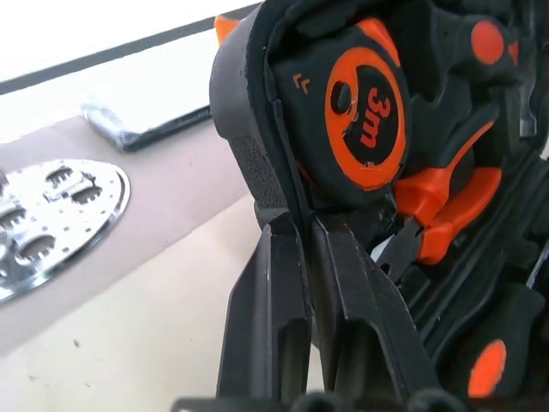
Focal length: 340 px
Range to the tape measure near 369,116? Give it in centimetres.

10.8 cm.

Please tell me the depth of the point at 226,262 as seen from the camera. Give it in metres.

0.220 m.

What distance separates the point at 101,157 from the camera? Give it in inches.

14.3 in.

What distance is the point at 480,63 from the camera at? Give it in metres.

0.150 m.

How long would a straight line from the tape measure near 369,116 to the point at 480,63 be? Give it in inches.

3.2 in.

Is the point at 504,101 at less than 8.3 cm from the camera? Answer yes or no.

No.

